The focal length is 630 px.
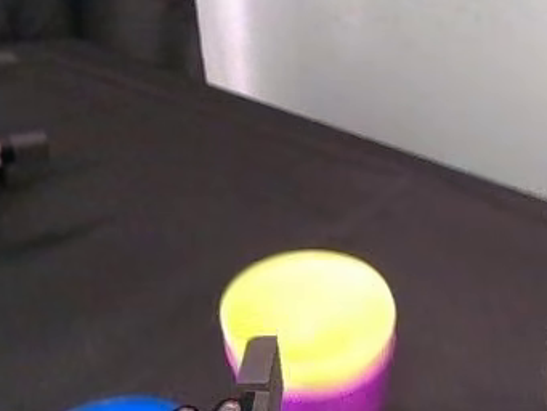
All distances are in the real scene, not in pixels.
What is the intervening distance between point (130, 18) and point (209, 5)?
0.203 metres

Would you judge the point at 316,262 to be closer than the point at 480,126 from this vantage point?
Yes

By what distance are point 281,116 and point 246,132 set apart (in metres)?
0.047

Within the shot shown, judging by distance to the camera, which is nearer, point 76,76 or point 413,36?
point 76,76

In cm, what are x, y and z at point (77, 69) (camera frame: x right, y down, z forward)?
(-21.7, -15.3, 75.8)

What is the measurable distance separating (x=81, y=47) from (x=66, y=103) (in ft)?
0.612

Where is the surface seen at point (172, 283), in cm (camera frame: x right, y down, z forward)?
(-6.1, 4.8, 40.5)

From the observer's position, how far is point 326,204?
0.472 metres

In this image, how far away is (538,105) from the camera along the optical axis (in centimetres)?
71.0

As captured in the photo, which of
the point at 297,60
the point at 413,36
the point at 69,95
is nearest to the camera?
the point at 69,95

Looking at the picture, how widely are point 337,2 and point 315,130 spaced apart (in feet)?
1.215

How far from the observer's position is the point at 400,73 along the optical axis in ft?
2.778

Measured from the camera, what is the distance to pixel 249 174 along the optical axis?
52.1 centimetres

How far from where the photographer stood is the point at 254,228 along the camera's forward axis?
0.451 metres

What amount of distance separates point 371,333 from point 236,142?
1.236 ft

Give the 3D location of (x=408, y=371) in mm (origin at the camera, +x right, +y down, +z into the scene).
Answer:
(70, 87, 322)

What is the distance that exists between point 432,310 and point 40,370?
0.703 ft

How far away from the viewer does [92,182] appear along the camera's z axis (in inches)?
20.70

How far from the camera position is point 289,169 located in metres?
0.525

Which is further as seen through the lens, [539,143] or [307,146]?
[539,143]

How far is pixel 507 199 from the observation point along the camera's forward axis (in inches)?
17.89

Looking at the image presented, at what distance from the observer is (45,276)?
1.379 feet

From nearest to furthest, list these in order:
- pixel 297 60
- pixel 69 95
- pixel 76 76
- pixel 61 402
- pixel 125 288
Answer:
1. pixel 61 402
2. pixel 125 288
3. pixel 69 95
4. pixel 76 76
5. pixel 297 60
